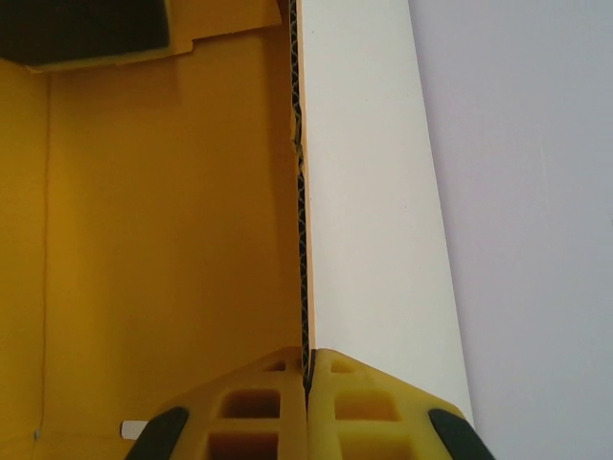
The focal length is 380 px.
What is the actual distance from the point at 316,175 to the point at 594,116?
32.1 centimetres

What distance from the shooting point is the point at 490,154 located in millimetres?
452

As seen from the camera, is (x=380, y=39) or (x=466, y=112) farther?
(x=466, y=112)

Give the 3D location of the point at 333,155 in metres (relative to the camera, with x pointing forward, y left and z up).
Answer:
(0.298, -0.020, 0.058)

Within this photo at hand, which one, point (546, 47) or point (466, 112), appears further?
point (466, 112)

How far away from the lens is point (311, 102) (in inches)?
10.98

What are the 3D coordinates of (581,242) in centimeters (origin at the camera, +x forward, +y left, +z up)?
(41.4, -30.6, -1.5)

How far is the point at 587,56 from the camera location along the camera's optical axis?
37.9 centimetres

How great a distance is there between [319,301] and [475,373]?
1.211ft

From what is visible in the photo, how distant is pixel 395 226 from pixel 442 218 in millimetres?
158

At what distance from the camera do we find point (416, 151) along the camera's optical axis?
436mm

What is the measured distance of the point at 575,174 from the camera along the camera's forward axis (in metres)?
0.405

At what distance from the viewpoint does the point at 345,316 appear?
11.52 inches

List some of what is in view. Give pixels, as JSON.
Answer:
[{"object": "paper box", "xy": [173, 220]}]

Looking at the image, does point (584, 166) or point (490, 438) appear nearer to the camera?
point (584, 166)

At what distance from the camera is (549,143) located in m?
0.413

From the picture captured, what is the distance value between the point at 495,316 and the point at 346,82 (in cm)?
36.1

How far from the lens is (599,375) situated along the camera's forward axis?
431 mm
